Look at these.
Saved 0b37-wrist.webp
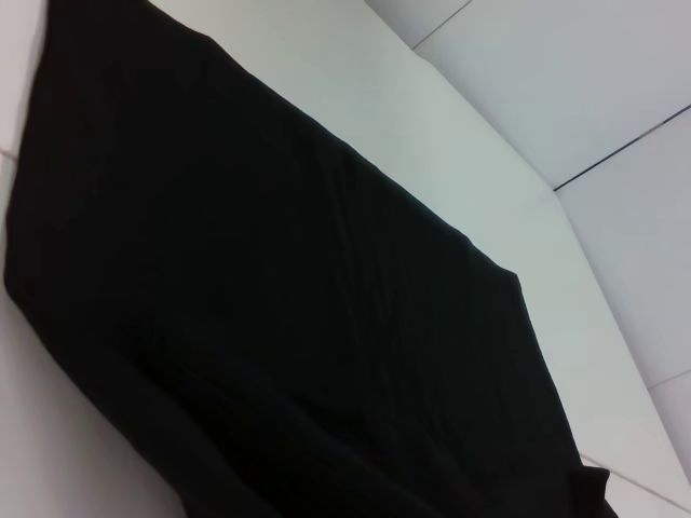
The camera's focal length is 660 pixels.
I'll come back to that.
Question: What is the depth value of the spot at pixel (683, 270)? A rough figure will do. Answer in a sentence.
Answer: Seen from the camera, the spot at pixel (683, 270) lies at a depth of 96 centimetres.

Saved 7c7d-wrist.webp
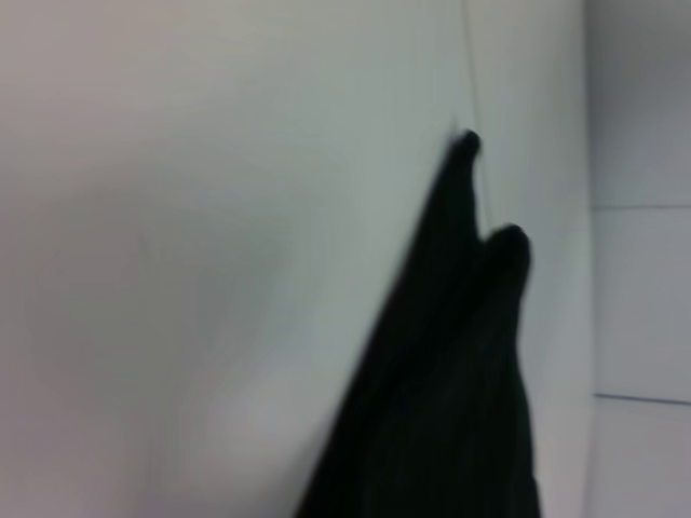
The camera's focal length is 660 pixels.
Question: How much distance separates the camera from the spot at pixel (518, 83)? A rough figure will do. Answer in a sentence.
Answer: The z-distance from the camera to the spot at pixel (518, 83) is 47 centimetres.

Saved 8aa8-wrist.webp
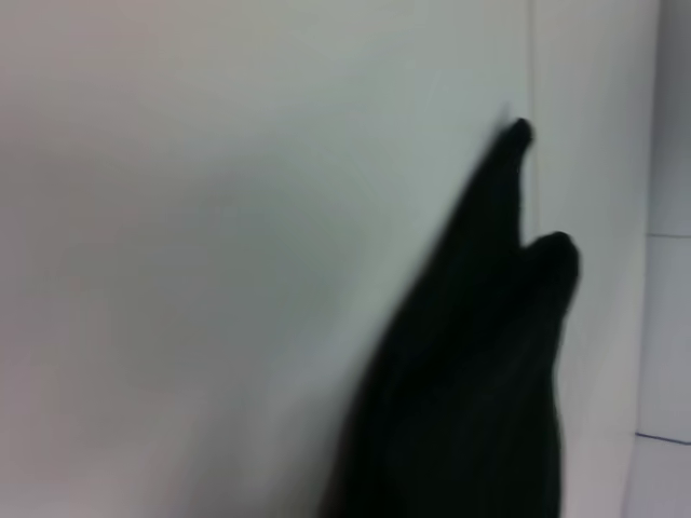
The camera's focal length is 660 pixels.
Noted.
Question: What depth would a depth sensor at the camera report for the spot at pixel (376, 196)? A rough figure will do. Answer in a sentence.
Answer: In this image, the depth of the spot at pixel (376, 196) is roughly 18 centimetres.

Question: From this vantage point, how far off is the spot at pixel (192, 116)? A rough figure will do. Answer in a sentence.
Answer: The image puts the spot at pixel (192, 116) at a depth of 11 centimetres.

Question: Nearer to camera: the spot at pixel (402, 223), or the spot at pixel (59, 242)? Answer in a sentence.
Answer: Between the spot at pixel (59, 242) and the spot at pixel (402, 223), the nearer to the camera turns out to be the spot at pixel (59, 242).

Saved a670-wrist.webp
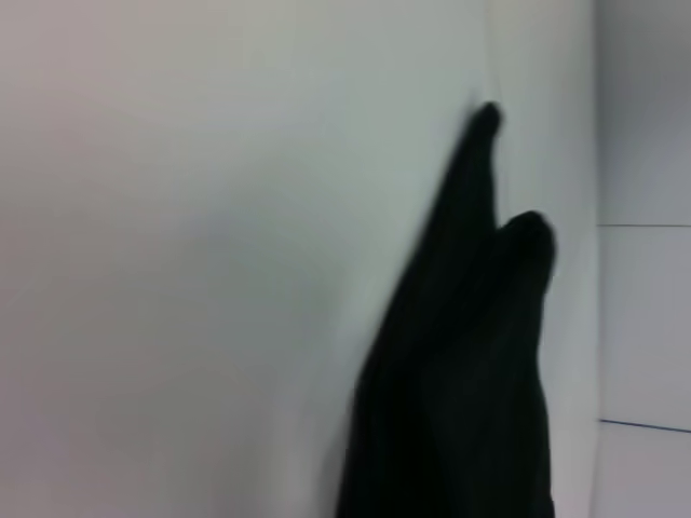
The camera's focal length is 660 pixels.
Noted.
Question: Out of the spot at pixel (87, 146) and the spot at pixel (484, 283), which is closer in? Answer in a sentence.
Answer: Of the spot at pixel (87, 146) and the spot at pixel (484, 283), the shallower in depth is the spot at pixel (87, 146).

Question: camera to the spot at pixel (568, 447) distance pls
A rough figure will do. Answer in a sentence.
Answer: From where the picture was taken, the spot at pixel (568, 447) is about 70 centimetres away.

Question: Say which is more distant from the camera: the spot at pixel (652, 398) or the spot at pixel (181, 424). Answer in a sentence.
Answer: Looking at the spot at pixel (652, 398) and the spot at pixel (181, 424), the one further back is the spot at pixel (652, 398).

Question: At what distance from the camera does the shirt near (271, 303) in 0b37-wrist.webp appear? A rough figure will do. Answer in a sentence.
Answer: The estimated depth of the shirt near (271, 303) in 0b37-wrist.webp from the camera is 35 centimetres.

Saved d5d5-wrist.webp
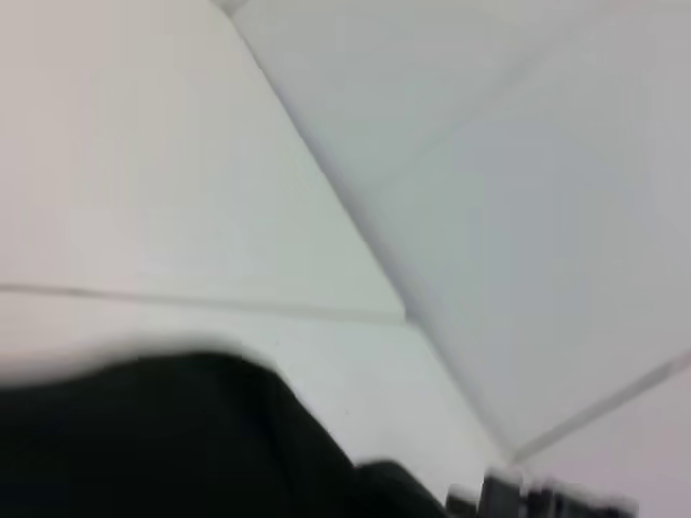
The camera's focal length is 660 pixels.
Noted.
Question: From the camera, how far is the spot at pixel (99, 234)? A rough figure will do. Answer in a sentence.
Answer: The spot at pixel (99, 234) appears at a camera distance of 42 centimetres.

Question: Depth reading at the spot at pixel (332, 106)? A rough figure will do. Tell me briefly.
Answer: The spot at pixel (332, 106) sits 85 centimetres from the camera.

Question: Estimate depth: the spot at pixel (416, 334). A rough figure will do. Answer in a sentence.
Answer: Relative to the camera, the spot at pixel (416, 334) sits at a depth of 69 centimetres.

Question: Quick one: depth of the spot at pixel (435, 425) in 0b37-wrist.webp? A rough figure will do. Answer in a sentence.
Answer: Seen from the camera, the spot at pixel (435, 425) in 0b37-wrist.webp lies at a depth of 42 centimetres.

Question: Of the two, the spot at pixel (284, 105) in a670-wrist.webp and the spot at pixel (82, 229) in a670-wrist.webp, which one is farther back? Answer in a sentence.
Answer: Between the spot at pixel (82, 229) in a670-wrist.webp and the spot at pixel (284, 105) in a670-wrist.webp, the one that lies farther from the camera is the spot at pixel (284, 105) in a670-wrist.webp.

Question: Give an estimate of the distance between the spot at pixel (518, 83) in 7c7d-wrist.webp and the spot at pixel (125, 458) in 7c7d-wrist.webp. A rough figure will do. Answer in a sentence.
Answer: The estimated distance from the spot at pixel (125, 458) in 7c7d-wrist.webp to the spot at pixel (518, 83) in 7c7d-wrist.webp is 42 centimetres.

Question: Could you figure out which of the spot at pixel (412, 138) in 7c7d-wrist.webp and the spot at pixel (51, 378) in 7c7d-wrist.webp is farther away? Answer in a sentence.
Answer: Ranking the spot at pixel (412, 138) in 7c7d-wrist.webp and the spot at pixel (51, 378) in 7c7d-wrist.webp by depth, the farther comes out as the spot at pixel (412, 138) in 7c7d-wrist.webp.

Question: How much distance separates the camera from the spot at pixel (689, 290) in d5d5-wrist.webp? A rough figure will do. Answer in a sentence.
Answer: Looking through the camera, the spot at pixel (689, 290) in d5d5-wrist.webp is about 63 centimetres away.

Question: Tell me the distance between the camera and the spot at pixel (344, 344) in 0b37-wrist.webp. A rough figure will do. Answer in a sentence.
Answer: The spot at pixel (344, 344) in 0b37-wrist.webp appears at a camera distance of 39 centimetres.

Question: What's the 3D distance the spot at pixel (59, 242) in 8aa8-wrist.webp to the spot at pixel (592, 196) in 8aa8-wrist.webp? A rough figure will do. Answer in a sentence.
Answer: Measured point to point, the spot at pixel (59, 242) in 8aa8-wrist.webp and the spot at pixel (592, 196) in 8aa8-wrist.webp are 47 centimetres apart.

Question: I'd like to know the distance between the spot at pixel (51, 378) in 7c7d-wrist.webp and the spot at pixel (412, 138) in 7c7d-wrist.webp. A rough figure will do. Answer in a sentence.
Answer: A string stretched from the spot at pixel (51, 378) in 7c7d-wrist.webp to the spot at pixel (412, 138) in 7c7d-wrist.webp would measure 19 centimetres.

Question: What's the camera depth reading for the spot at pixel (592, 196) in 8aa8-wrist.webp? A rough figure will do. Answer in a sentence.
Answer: Along the camera's viewing axis, the spot at pixel (592, 196) in 8aa8-wrist.webp is 50 centimetres out.

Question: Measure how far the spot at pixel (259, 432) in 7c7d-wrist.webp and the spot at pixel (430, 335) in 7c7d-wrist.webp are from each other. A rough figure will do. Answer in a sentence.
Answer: The spot at pixel (430, 335) in 7c7d-wrist.webp lies at a distance from the spot at pixel (259, 432) in 7c7d-wrist.webp of about 13 centimetres.

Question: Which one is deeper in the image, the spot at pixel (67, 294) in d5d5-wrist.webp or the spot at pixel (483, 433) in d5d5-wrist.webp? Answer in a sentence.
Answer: Comparing how far the spot at pixel (483, 433) in d5d5-wrist.webp and the spot at pixel (67, 294) in d5d5-wrist.webp are from the camera, the farther is the spot at pixel (483, 433) in d5d5-wrist.webp.

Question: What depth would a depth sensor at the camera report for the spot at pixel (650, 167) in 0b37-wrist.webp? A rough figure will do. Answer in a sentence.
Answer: From the lens, the spot at pixel (650, 167) in 0b37-wrist.webp is about 106 centimetres away.

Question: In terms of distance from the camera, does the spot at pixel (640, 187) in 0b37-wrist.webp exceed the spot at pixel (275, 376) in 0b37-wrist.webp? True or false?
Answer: true

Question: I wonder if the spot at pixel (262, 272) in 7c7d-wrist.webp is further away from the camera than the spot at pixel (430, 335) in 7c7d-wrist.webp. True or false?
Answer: false

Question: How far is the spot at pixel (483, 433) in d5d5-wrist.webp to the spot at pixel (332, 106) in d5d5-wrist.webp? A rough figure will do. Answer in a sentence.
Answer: The direct distance between the spot at pixel (483, 433) in d5d5-wrist.webp and the spot at pixel (332, 106) in d5d5-wrist.webp works out to 45 centimetres.

